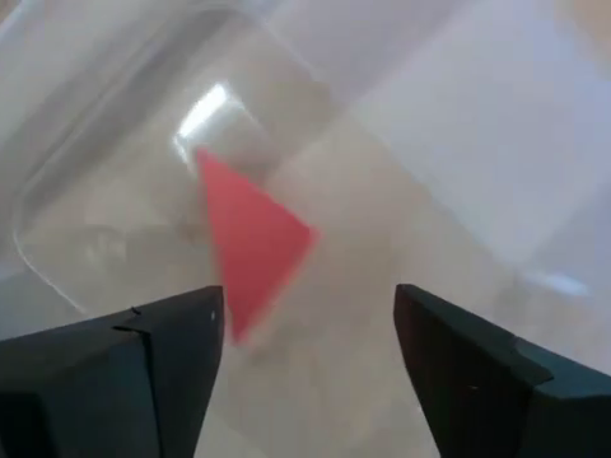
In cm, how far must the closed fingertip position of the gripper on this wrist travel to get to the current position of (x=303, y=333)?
4.7

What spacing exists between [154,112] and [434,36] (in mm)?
103

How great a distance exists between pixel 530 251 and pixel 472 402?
0.349 ft

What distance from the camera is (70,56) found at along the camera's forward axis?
0.436 feet

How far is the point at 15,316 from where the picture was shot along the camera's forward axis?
138mm

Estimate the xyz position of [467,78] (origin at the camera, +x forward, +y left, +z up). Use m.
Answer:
(0.153, -0.058, 0.054)

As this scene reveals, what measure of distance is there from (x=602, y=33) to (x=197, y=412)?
0.187 meters

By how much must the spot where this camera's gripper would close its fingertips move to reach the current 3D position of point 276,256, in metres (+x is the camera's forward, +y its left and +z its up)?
(0.039, 0.012, 0.010)

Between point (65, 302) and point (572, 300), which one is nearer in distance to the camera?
point (65, 302)

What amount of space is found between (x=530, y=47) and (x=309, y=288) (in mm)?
119

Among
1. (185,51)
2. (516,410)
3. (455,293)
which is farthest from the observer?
(455,293)

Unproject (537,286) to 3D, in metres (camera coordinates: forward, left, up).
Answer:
(0.164, -0.089, -0.022)

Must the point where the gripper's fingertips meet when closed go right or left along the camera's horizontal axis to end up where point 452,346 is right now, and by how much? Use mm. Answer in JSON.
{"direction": "right", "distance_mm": 26}

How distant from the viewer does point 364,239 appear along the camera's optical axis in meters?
0.153

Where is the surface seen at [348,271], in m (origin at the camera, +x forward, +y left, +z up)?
(0.153, -0.015, -0.016)

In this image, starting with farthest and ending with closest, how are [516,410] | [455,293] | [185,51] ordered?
1. [455,293]
2. [185,51]
3. [516,410]

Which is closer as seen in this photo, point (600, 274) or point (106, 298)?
point (106, 298)

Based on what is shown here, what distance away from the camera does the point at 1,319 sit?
0.449 ft

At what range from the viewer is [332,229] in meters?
0.151

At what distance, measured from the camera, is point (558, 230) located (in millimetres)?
163

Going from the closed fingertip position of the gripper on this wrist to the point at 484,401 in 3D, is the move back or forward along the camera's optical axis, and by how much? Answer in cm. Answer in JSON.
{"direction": "back", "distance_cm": 3.9}

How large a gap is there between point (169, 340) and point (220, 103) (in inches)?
3.73

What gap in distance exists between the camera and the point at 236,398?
0.496 feet

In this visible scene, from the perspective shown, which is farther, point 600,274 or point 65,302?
point 600,274

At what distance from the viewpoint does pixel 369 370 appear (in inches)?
6.21

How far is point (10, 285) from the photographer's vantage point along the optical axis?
136mm

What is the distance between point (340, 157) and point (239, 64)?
0.157 feet
